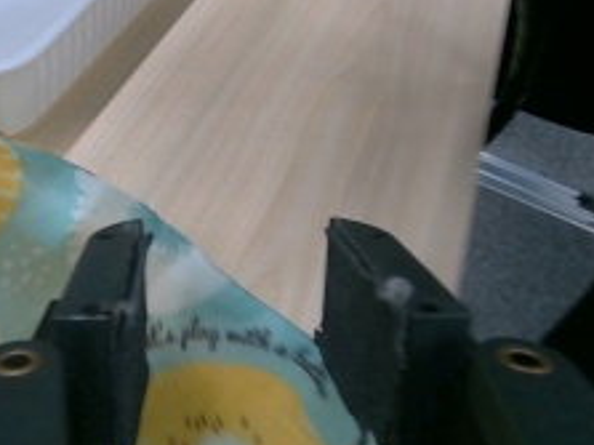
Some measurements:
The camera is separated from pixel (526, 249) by 145.6 cm.
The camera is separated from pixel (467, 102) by 30.2 cm.
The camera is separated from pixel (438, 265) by 23.0 cm.
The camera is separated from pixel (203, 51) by 26.1 cm.
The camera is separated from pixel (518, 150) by 166.9 cm.
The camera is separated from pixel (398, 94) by 28.8 cm.
